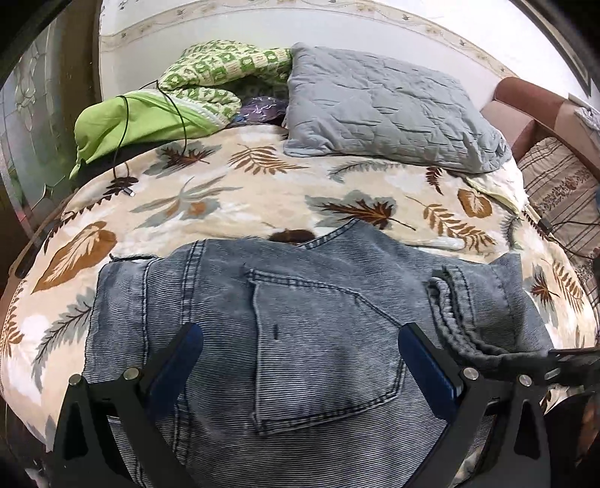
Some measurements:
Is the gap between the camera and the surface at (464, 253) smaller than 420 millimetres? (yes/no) Yes
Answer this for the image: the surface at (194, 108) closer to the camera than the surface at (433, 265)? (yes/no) No
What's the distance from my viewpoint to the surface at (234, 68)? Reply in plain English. The z-distance from the camera to the surface at (234, 68) is 418 millimetres.
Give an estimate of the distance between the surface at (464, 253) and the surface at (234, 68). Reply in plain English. Straight-line distance, the surface at (464, 253) to the surface at (234, 68): 642 millimetres.
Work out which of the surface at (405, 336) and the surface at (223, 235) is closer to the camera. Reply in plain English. Between the surface at (405, 336) and the surface at (223, 235), the one that comes first in depth is the surface at (405, 336).
